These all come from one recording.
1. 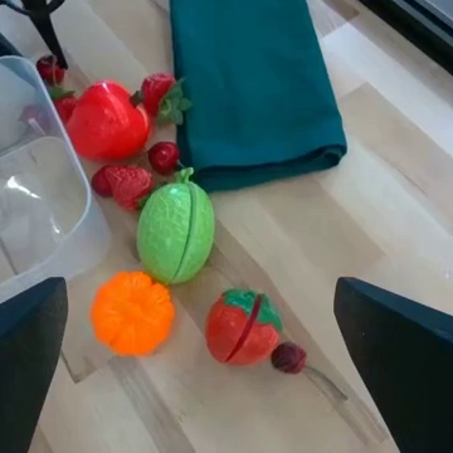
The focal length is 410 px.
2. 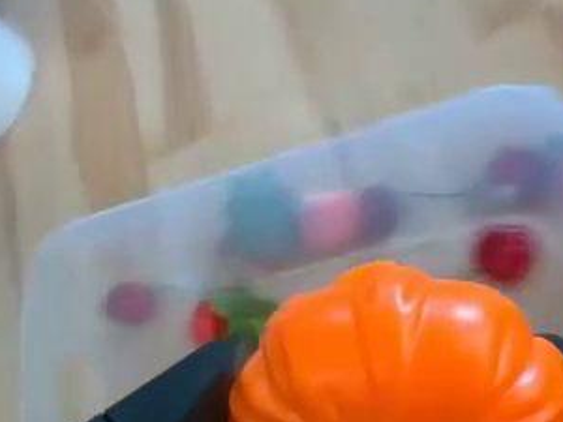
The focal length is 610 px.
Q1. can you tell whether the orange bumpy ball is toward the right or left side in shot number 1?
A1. left

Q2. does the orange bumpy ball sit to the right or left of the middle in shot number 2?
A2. right

